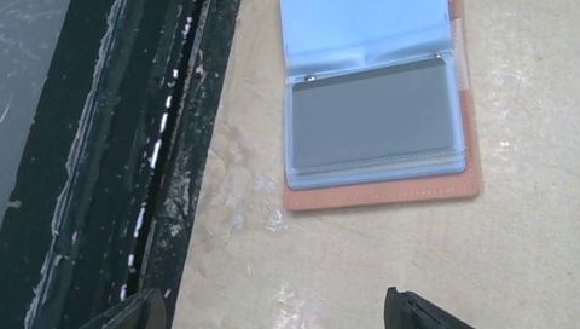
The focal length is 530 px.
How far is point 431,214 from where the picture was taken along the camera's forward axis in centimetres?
27.3

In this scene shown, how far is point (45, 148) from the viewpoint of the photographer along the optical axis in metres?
0.368

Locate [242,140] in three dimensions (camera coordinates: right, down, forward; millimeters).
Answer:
(-30, -14, 326)

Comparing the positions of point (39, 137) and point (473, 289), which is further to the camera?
point (39, 137)

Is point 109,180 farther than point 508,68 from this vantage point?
Yes

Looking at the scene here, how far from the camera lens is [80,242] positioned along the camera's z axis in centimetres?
33.8

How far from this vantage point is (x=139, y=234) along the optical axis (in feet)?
1.073

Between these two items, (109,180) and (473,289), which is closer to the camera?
(473,289)

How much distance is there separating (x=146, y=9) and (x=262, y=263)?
207mm

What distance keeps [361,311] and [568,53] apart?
0.171m

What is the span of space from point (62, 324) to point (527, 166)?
0.946 feet

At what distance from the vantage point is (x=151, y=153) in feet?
1.122

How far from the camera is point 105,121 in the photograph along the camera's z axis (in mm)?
361

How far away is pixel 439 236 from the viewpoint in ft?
0.882

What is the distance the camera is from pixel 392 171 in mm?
277

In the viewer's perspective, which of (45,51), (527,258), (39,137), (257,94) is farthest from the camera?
(45,51)

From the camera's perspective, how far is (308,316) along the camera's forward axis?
0.915ft

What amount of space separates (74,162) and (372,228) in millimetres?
209

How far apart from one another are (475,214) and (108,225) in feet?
0.733

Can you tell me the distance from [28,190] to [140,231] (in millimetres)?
98

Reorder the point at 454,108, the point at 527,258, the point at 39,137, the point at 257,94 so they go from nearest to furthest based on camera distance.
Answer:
the point at 527,258, the point at 454,108, the point at 257,94, the point at 39,137

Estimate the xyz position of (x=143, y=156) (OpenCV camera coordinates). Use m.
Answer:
(-0.097, -0.005, 0.343)

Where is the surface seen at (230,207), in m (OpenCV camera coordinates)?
(-0.036, 0.026, 0.314)
